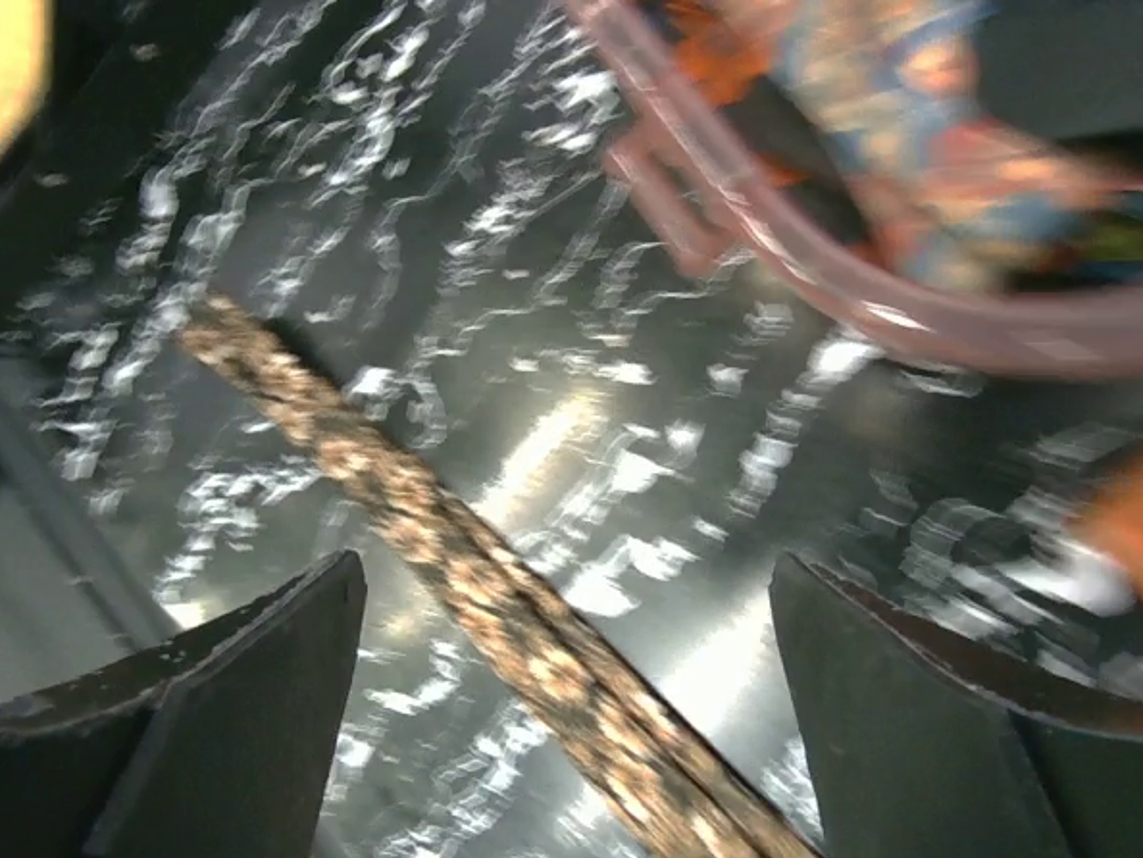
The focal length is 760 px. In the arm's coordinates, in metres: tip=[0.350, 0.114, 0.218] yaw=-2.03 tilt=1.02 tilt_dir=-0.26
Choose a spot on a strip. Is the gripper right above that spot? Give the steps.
Strip: pixel (714, 837)
Going straight down, the gripper lands at: (714, 561)
Offset right in the image ≈ -0.003 m
Offset up in the image ≈ -0.121 m
Image right, in the arm's axes = (cos(yaw), sin(yaw)) = (cos(-2.03), sin(-2.03)) = (-0.443, -0.896)
Image up, in the arm's axes = (-sin(yaw), cos(yaw)) = (0.896, -0.443)
Move = offset right × image right + offset up × image up = -0.003 × (-0.443, -0.896) + (-0.121) × (0.896, -0.443) = (-0.107, 0.056) m
Goal = tip + move = (0.350, 0.114) + (-0.107, 0.056) = (0.243, 0.170) m
Distance to move = √((-0.107)² + 0.056²) = 0.121 m
Lined up (within 0.02 m)? 0.121 ≥ 0.02, so no
